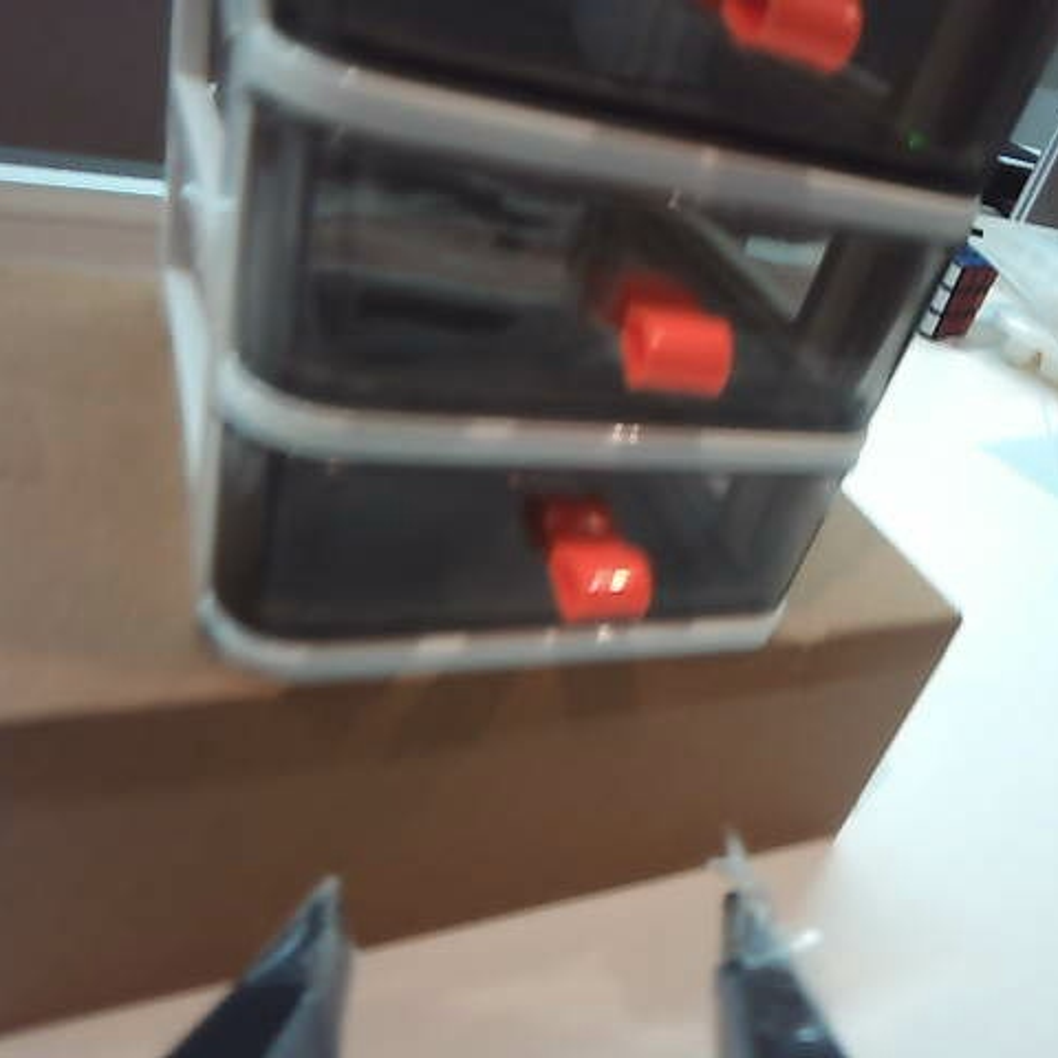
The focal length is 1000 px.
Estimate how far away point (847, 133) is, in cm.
17.7
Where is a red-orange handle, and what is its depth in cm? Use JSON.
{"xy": [596, 580], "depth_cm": 19.1}
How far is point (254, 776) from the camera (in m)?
0.196
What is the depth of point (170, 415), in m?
0.251
